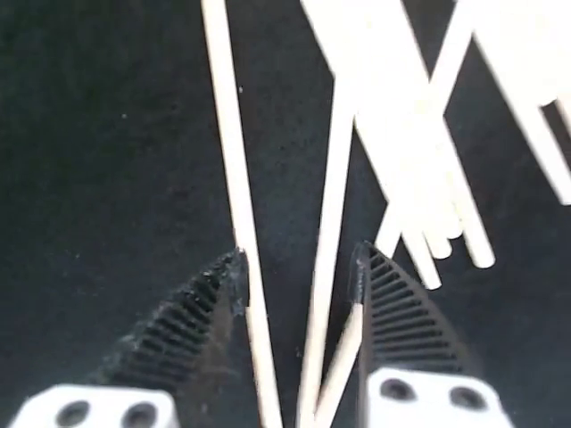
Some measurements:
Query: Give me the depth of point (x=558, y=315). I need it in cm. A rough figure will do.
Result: ~14 centimetres
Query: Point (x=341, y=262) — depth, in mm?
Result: ~129 millimetres
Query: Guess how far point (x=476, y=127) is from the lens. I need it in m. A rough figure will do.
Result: ~0.12 metres
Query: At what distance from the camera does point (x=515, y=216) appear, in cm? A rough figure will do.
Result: ~13 centimetres
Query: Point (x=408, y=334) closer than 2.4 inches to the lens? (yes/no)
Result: No
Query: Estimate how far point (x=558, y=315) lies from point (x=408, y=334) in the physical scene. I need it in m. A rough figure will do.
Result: ~0.08 metres
